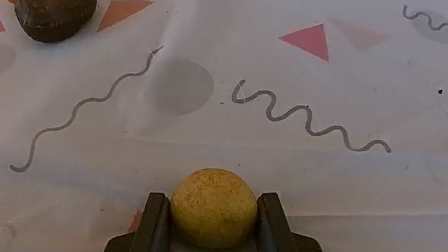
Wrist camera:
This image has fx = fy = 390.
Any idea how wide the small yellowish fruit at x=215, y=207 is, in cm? Probably around 2.5 centimeters.
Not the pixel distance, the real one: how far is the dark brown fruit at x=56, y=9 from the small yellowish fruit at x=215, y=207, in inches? Just about 5.1 inches.
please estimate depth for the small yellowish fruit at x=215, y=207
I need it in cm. Roughly 10.7 centimeters.
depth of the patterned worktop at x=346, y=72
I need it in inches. 6.6 inches from the camera.
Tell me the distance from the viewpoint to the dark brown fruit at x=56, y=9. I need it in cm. The camera is 17.8 centimeters from the dark brown fruit at x=56, y=9.
